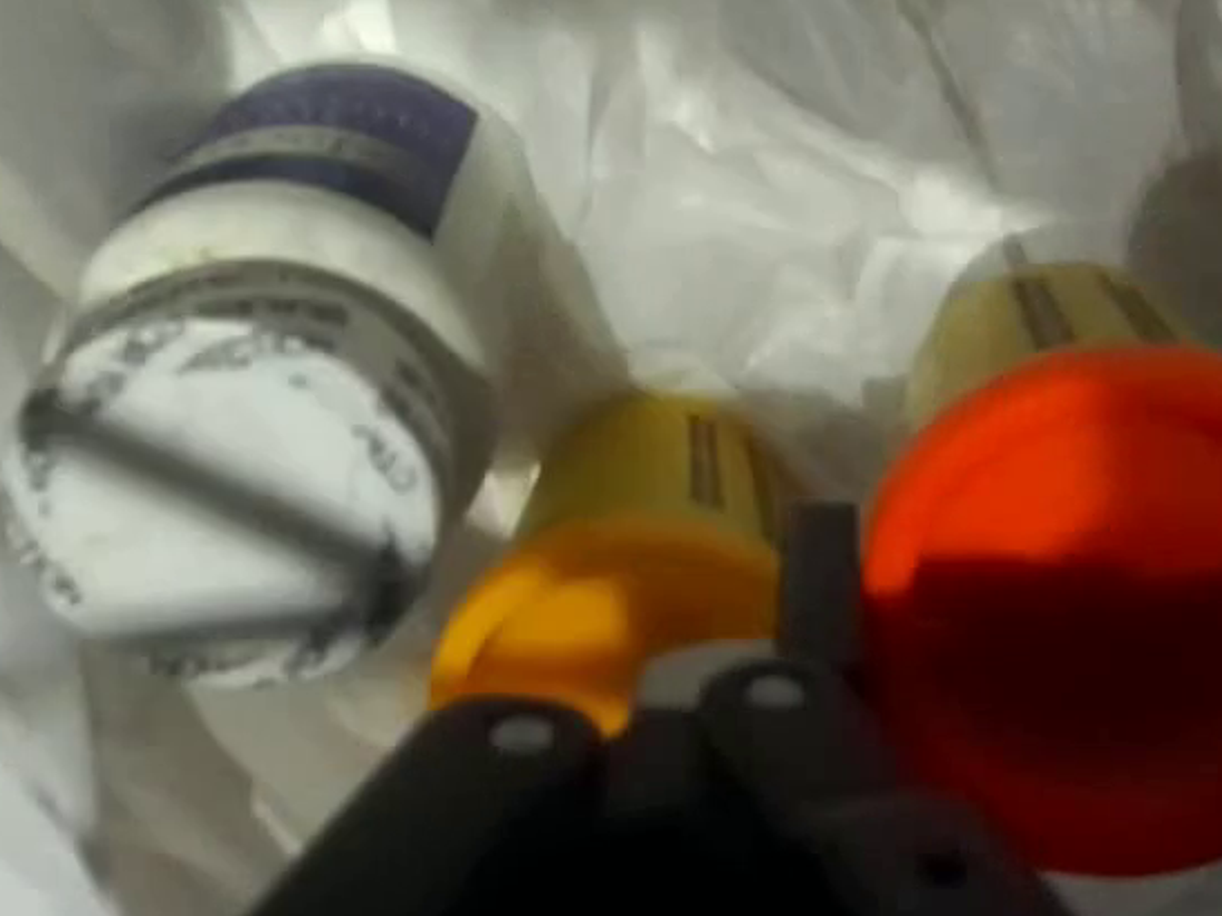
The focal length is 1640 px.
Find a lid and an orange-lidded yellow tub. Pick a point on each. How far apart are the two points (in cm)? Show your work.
Lid: pixel (1135, 597), depth ~ 14.6 cm
Orange-lidded yellow tub: pixel (622, 552), depth ~ 19.1 cm
Gap across the image ~ 5.0 cm
Depth gap = 19.1 - 14.6 = 4.5 cm
Total distance = sqrt(gap across the image**2 + depth gap**2) = sqrt(5.0**2 + 4.5**2) = 6.7 cm
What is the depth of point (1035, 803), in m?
0.14
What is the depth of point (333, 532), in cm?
15.2
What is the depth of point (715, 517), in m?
0.20
